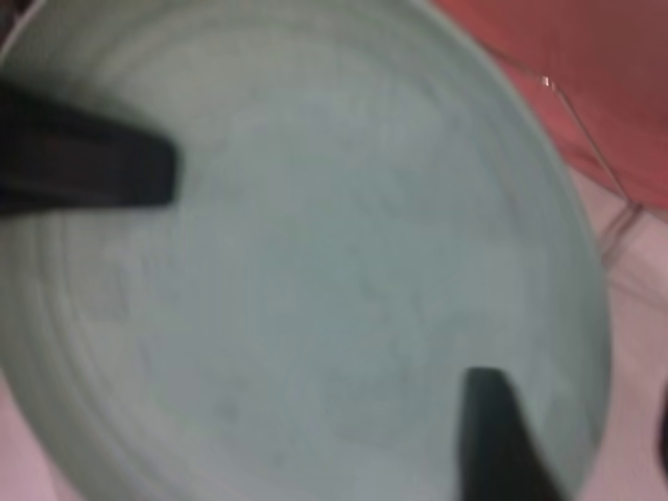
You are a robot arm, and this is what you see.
Question: Does the spot at pixel (495,480) lie farther from the camera than the spot at pixel (610,229)?
A. Yes B. No
Answer: B. No

Question: Depth of the spot at pixel (661,351) from the viewer?
A. 27.5 cm B. 53.8 cm
Answer: A. 27.5 cm

Question: Depth of the spot at pixel (543,100) from the viewer?
A. 45.6 cm B. 20.0 cm C. 13.2 cm D. 30.2 cm
Answer: D. 30.2 cm

